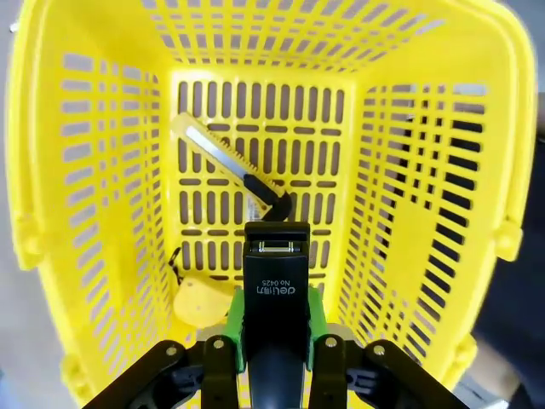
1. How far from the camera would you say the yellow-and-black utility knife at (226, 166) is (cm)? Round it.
The depth is 29 centimetres.
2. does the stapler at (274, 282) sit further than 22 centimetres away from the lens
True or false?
False
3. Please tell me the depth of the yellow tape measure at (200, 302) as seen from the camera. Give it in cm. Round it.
Estimated at 31 centimetres.
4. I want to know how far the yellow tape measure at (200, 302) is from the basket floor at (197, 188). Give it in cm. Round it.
That's roughly 12 centimetres.
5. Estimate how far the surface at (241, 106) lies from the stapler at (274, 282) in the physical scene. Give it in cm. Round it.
I'd say 21 centimetres.
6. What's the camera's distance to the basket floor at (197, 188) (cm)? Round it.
Somewhere near 30 centimetres.
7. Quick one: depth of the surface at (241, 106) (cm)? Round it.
Its depth is about 28 centimetres.
